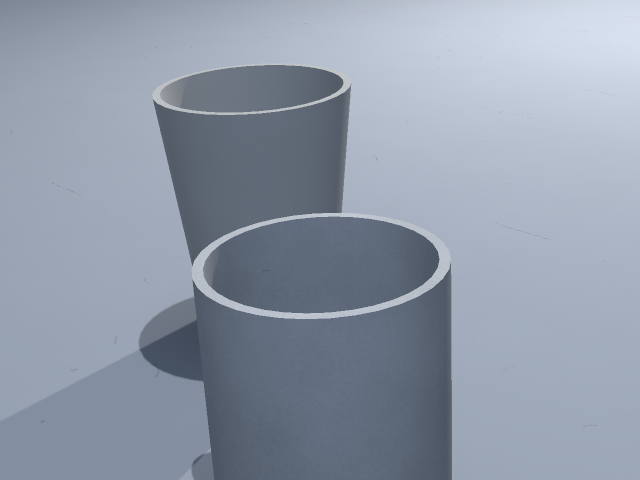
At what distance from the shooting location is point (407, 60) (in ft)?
2.889

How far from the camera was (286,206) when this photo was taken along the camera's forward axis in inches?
15.68

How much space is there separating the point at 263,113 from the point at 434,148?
29.7 cm

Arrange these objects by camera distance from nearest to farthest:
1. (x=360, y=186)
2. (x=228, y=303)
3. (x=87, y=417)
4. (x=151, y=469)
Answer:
(x=228, y=303) < (x=151, y=469) < (x=87, y=417) < (x=360, y=186)

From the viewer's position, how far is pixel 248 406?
0.864ft

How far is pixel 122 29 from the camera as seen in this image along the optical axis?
1.069m

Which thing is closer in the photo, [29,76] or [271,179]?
[271,179]

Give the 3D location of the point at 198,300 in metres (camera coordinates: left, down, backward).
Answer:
(0.031, 0.015, -0.268)

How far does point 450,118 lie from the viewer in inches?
28.28

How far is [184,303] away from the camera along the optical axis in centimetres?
47.3

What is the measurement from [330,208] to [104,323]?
11.8 cm

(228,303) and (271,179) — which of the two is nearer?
(228,303)

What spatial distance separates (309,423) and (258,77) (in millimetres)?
222

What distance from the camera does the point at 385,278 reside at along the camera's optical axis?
1.012 ft

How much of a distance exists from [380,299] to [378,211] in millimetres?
255

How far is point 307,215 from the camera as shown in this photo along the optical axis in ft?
1.013

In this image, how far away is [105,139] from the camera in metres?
0.715

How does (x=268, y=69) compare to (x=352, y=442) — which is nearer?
(x=352, y=442)

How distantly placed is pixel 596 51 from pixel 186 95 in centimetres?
53.2

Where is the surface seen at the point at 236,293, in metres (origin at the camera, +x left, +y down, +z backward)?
(0.024, 0.015, -0.302)

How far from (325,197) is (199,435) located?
10.3cm

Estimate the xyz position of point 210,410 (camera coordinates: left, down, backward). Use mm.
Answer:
(29, 45, -280)

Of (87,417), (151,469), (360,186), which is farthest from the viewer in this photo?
(360,186)
